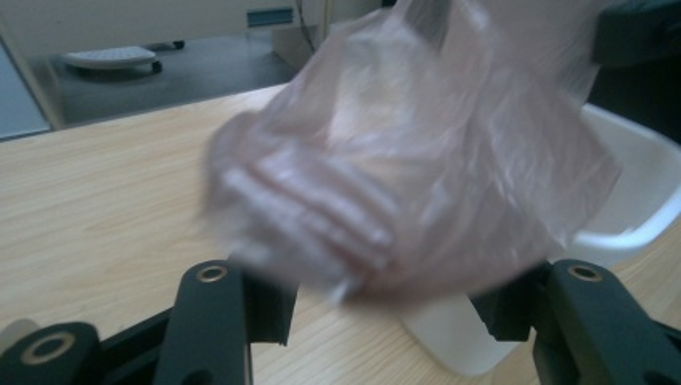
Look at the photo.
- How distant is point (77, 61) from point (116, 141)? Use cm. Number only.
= 169.0
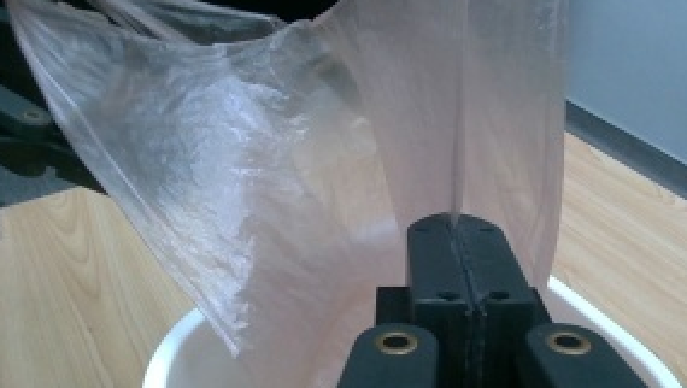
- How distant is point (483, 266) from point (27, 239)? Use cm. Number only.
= 42.5
